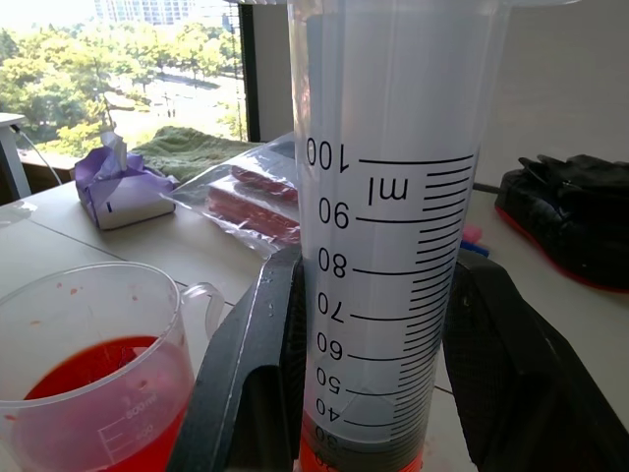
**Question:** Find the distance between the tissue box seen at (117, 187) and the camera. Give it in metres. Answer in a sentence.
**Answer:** The depth is 0.473 meters.

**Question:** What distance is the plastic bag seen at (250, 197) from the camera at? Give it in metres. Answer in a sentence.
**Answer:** It's 0.446 meters away.

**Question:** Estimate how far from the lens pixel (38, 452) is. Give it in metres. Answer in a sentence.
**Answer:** I'd say 0.164 meters.

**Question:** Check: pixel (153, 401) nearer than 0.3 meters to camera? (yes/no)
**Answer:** Yes.

